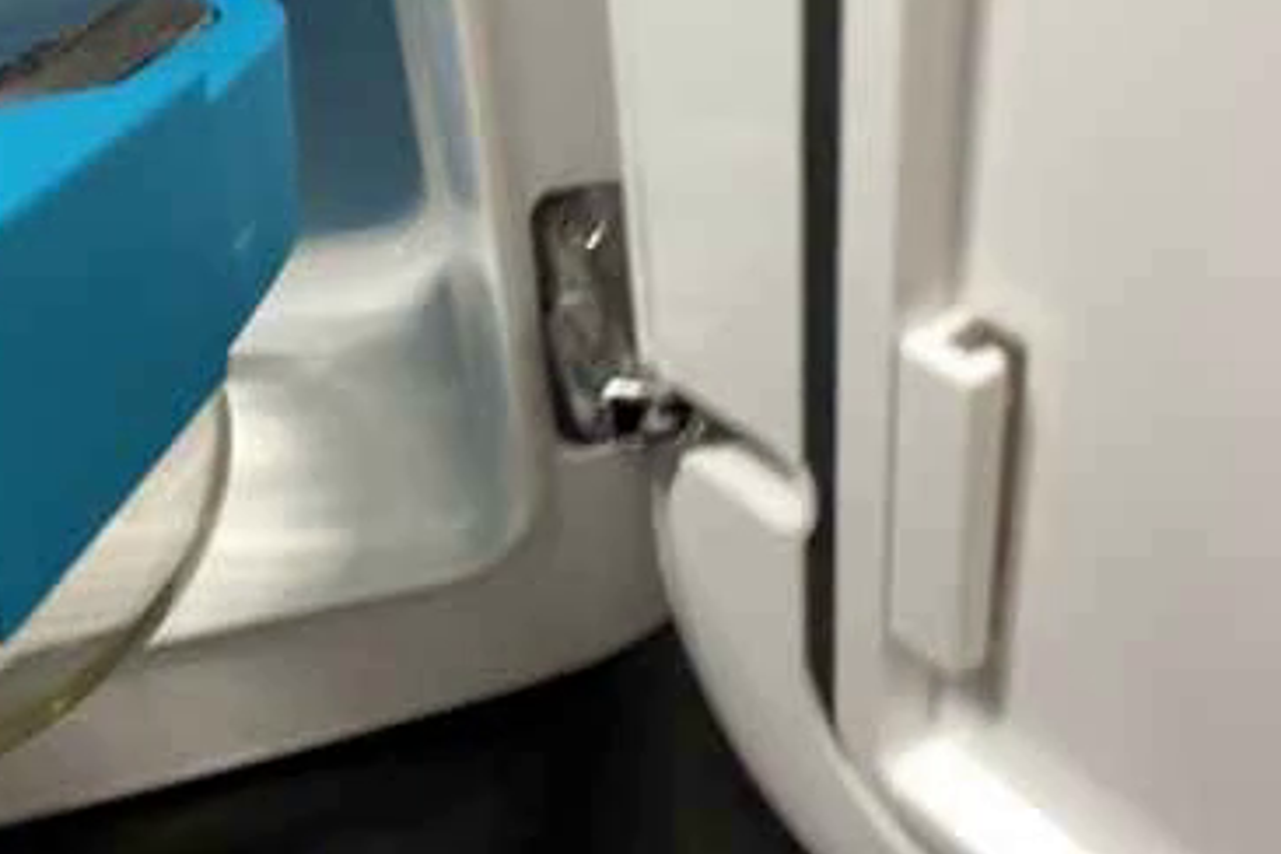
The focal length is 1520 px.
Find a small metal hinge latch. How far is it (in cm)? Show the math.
Location: (614, 404)
Edges: (550, 198), (637, 445)
Apparent span = sqrt((637 - 550)^2 + (445 - 198)^2) = 262 px
Physical span ≈ 2.8 cm
Distance = focal length * physical span / apparent span = 1520 * 2.8 / 262 = 16.2 cm
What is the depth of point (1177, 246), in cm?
10.4
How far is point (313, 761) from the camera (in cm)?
19.9
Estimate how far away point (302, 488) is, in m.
0.205
